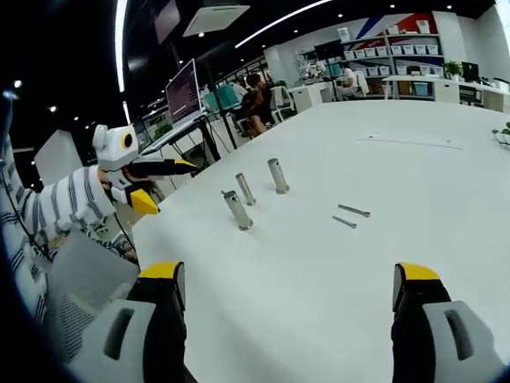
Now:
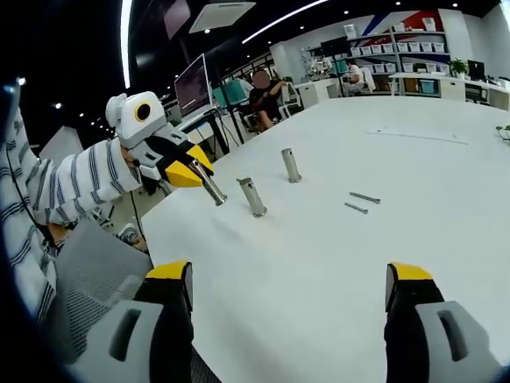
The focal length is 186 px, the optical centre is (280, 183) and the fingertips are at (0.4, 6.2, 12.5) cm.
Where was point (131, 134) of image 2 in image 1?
[118, 157]
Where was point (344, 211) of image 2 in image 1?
[333, 225]
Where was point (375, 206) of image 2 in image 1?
[364, 220]
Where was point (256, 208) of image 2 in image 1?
[241, 221]
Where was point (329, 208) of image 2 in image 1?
[317, 220]
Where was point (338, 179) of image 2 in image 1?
[327, 189]
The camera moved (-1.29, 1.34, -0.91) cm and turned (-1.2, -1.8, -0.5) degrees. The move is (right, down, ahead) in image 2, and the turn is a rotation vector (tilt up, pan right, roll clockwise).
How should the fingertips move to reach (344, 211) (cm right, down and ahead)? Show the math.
Same point in image 1: (333, 225)
Lens distortion: small
Without the rotation = (333, 225) rotated by (1.2, 1.8, 0.5) degrees = (339, 222)
Parallax in y = 222 − 211 = 11 px
Pixels from centre = 222 − 183 = 39 px
Depth = (focal length × move down − pixels from centre × move ahead) ÷ parallax = (186 × 1.34 − 39 × (-0.91)) ÷ 11 = (249.24 − (-35.49)) ÷ 11 = 284.73 ÷ 11 = 25.9 cm
Right of the camera ≈ 9.4 cm
Down from the camera ≈ 4.0 cm
From the fingertips = (right, down, depth) − fingertips = (9.4, 4.0, 25.9) − (0.4, 6.2, 12.5) = (9.0, -2.2, 13.4) cm
Would the fingertips close on that exact spot? no
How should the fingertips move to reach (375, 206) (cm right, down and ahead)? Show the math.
Same point in image 1: (364, 220)
Lens distortion: too large to triangulate
Depth ≈ 23.8 cm
Right of the camera ≈ 13.5 cm
Down from the camera ≈ 3.2 cm
From the fingertips = (right, down, depth) − fingertips = (13.5, 3.2, 23.8) − (0.4, 6.2, 12.5) = (13.1, -3.0, 11.3) cm
Would the fingertips close on that exact spot? no
